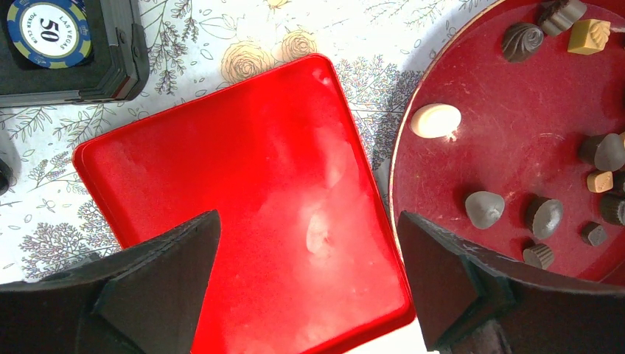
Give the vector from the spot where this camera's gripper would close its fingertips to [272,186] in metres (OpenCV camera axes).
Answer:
(-0.031, -0.013, 0.106)

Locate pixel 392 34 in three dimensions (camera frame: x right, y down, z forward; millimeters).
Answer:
(61, -113, 244)

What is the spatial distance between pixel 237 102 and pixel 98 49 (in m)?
0.09

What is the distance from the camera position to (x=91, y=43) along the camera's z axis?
0.18 meters

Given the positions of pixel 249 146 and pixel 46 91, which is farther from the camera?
pixel 249 146

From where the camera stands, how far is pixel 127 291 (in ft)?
0.25

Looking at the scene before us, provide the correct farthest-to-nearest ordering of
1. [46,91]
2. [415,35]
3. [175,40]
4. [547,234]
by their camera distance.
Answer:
[547,234] > [415,35] > [175,40] > [46,91]

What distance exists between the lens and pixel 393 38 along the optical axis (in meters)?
0.24

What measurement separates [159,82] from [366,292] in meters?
0.24

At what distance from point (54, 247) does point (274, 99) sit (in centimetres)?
20.5

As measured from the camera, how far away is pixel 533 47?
240 millimetres

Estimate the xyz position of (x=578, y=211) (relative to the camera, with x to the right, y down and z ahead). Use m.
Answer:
(0.249, 0.029, 0.294)

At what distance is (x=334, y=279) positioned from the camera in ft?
0.92

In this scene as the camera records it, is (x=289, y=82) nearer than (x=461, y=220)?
Yes

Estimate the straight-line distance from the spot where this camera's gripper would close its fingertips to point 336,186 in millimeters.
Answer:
115

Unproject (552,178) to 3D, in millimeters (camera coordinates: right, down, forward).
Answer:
(216, -1, 284)

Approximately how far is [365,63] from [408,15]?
49mm

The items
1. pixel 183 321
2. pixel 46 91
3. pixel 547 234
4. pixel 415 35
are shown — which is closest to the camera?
pixel 183 321

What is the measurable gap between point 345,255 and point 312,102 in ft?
0.43

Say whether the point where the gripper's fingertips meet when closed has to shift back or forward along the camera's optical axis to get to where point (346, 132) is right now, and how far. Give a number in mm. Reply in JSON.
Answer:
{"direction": "forward", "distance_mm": 104}

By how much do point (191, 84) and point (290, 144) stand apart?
0.09 m

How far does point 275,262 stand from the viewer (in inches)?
10.57

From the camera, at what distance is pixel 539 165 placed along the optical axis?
0.916 feet

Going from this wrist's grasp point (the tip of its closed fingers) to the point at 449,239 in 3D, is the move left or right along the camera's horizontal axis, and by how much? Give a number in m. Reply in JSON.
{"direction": "right", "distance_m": 0.047}

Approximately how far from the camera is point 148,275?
0.09m

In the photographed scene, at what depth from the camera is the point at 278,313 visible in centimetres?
27.9

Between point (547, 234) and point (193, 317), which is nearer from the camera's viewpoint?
point (193, 317)
